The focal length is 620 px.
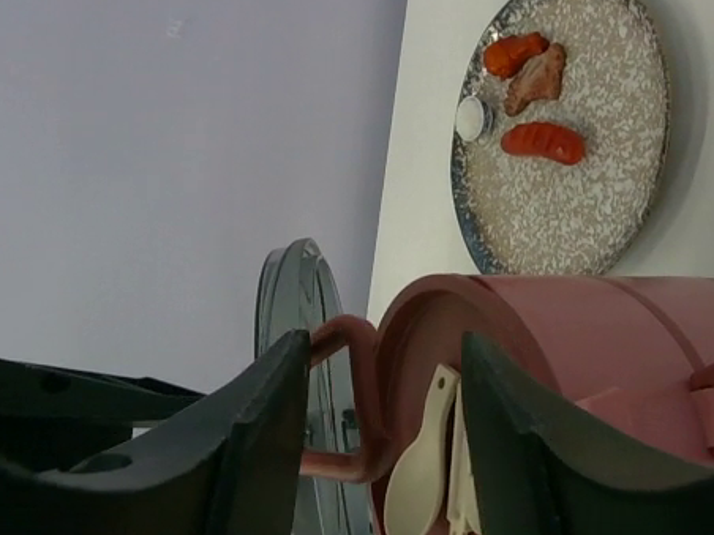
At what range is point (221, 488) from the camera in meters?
0.084

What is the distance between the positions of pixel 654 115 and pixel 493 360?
354 millimetres

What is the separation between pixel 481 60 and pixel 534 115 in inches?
3.83

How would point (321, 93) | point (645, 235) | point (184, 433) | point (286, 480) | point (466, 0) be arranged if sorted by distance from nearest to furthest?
1. point (184, 433)
2. point (286, 480)
3. point (645, 235)
4. point (466, 0)
5. point (321, 93)

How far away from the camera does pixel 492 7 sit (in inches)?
23.85

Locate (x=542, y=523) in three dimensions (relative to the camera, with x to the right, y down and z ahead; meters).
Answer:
(0.025, 0.035, 0.083)

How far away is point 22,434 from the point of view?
0.720 feet

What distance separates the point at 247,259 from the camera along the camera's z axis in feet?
2.783

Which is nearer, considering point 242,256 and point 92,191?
point 92,191

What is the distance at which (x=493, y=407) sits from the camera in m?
0.117

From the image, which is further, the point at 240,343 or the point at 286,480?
the point at 240,343

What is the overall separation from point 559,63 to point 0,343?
706 millimetres

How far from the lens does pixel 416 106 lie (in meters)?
0.752

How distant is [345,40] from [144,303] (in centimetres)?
43.1

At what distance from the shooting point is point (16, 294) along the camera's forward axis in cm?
75.9

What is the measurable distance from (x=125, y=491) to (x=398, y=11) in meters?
0.849

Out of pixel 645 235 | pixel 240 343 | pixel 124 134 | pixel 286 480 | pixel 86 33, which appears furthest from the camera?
pixel 240 343

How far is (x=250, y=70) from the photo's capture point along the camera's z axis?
777 mm

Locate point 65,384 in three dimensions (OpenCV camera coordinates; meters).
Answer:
(-0.104, 0.042, 0.227)

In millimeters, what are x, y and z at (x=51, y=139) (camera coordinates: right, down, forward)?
(-350, -147, 723)

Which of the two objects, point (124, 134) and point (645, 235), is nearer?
point (645, 235)

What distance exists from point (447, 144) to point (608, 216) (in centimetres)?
26.6

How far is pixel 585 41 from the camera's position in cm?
47.3
